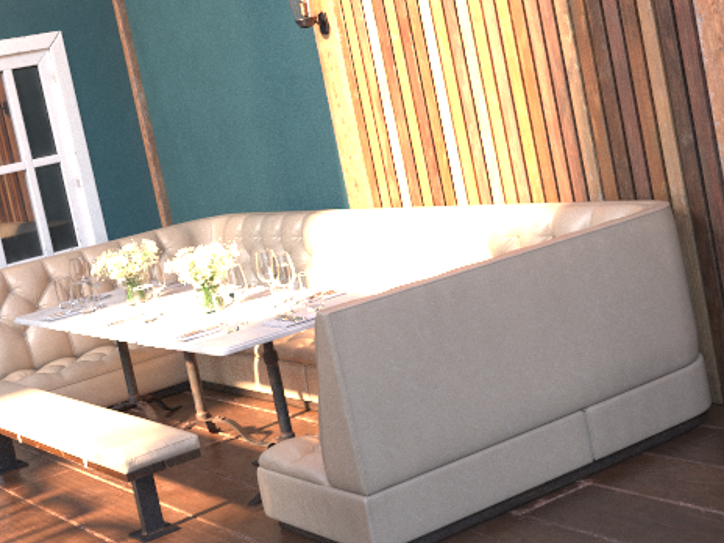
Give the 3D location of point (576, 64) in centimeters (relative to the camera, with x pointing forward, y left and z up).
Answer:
(568, -89, 86)

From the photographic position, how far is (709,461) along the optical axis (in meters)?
4.85

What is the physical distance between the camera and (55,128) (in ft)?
30.6

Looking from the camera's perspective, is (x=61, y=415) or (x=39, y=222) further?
(x=39, y=222)

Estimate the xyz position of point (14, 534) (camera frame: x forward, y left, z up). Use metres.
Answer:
(5.74, 1.42, -1.07)

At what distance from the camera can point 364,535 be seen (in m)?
4.49

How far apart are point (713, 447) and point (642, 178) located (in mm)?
1149

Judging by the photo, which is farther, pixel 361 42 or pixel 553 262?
pixel 361 42

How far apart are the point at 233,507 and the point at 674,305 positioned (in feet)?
6.19

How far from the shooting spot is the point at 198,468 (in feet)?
20.2

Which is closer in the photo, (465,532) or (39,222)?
(465,532)

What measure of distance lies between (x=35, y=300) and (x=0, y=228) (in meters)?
1.44

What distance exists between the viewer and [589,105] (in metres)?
5.67

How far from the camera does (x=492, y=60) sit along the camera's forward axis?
20.2 feet

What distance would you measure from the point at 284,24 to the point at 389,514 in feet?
12.9

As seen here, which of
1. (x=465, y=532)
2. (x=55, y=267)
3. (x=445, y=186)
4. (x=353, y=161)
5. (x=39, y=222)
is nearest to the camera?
(x=465, y=532)

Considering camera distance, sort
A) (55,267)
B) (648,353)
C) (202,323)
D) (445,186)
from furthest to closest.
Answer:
(55,267)
(445,186)
(202,323)
(648,353)

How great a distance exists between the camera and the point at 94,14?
942 cm

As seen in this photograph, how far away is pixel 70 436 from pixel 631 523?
2290mm

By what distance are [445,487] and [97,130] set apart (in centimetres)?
554

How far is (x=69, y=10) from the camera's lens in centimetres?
933

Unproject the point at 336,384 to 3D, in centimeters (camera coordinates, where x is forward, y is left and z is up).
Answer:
(441, 8, -36)

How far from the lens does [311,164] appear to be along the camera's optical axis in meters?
7.86
